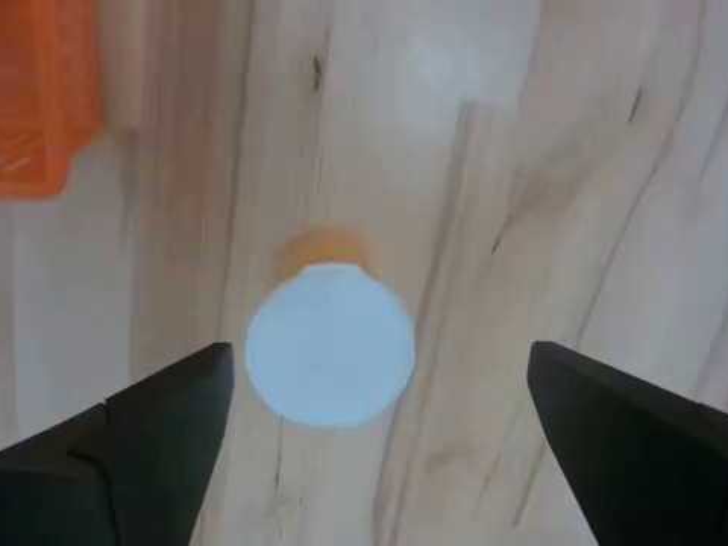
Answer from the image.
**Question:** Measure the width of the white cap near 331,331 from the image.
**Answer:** The white cap near 331,331 measures 4 cm across.

